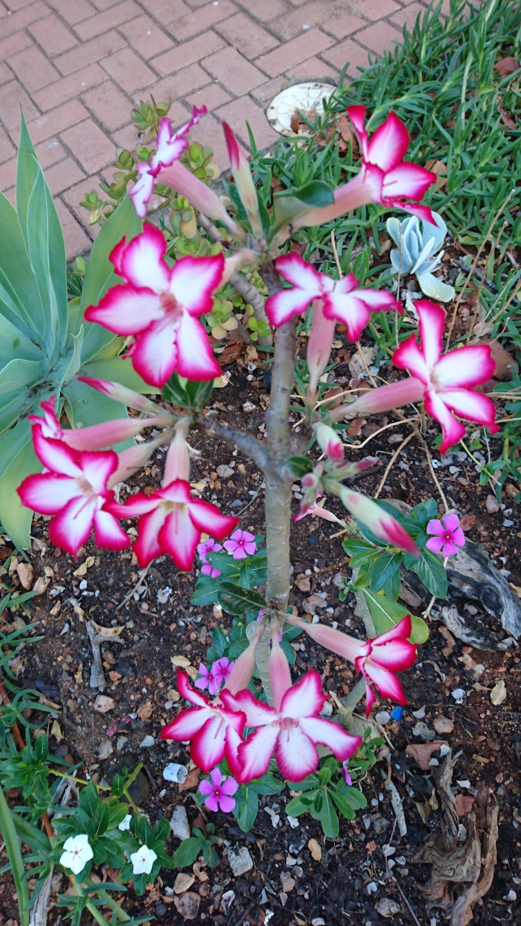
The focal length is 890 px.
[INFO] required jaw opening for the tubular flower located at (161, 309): 7.6 cm.
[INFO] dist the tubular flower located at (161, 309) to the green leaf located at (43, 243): 46.5 cm.
